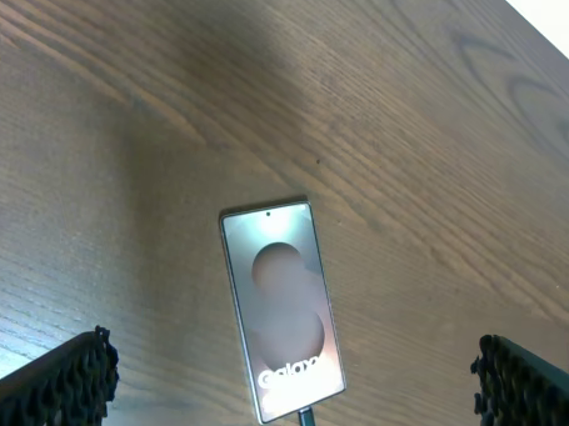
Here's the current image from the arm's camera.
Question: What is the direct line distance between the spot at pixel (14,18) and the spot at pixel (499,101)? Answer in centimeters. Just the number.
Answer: 47.8

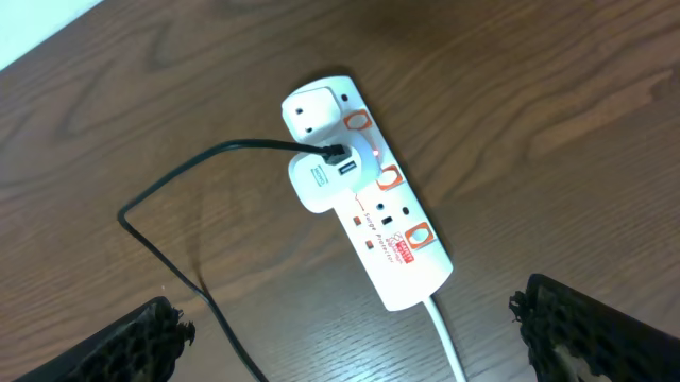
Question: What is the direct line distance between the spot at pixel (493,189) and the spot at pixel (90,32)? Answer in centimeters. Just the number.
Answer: 44.7

